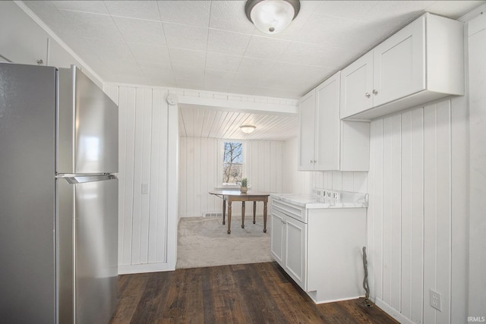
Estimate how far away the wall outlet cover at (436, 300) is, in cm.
157.0
